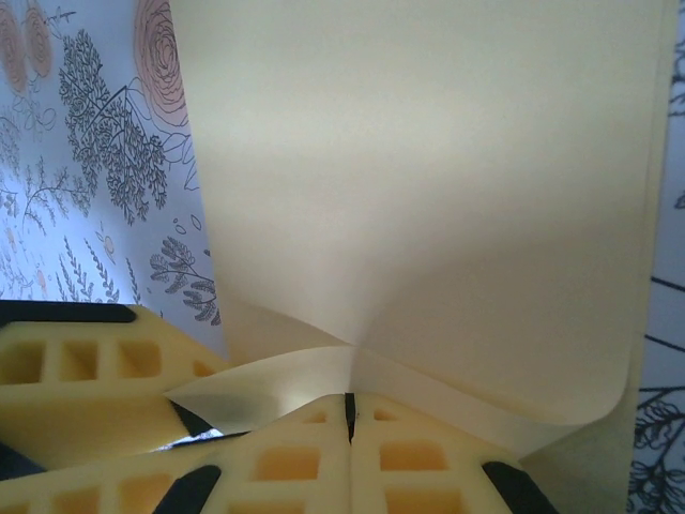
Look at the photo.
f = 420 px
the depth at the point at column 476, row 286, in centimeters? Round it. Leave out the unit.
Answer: 7
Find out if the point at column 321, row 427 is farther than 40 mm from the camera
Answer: Yes
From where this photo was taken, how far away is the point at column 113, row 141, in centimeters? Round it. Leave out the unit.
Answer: 15
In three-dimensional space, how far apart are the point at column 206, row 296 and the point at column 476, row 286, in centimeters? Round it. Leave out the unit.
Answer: 9
